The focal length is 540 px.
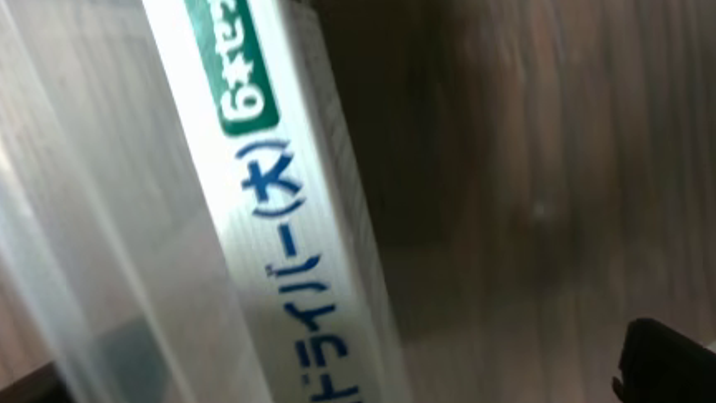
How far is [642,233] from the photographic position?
0.18 meters

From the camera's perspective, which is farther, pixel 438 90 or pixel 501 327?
pixel 501 327

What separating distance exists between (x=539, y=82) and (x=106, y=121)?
0.436 feet

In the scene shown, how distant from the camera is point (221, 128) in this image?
79 mm

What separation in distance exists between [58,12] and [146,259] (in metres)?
0.08

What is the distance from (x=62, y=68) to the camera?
15.9 cm

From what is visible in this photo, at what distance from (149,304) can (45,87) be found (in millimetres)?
75

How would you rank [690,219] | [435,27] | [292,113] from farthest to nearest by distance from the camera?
1. [690,219]
2. [435,27]
3. [292,113]

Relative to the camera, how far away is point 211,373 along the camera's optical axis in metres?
0.19

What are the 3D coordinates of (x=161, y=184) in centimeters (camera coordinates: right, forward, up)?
(-6.1, 17.0, 0.5)

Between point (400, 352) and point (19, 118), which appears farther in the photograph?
point (400, 352)

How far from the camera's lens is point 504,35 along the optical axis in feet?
0.52

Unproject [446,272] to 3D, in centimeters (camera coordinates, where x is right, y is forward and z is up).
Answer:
(3.0, 18.1, -2.4)

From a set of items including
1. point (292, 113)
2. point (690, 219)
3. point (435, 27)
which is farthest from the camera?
point (690, 219)

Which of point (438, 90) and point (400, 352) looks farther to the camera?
point (400, 352)

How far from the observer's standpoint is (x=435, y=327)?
18.7cm

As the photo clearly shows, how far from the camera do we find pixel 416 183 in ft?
0.56

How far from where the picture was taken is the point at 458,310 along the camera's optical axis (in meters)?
0.18

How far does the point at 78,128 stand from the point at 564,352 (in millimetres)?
177

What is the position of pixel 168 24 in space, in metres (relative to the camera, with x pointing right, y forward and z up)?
(-0.026, 0.074, 0.025)

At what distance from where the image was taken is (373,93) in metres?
0.16

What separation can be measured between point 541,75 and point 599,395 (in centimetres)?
11.9

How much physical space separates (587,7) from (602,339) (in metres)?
0.11
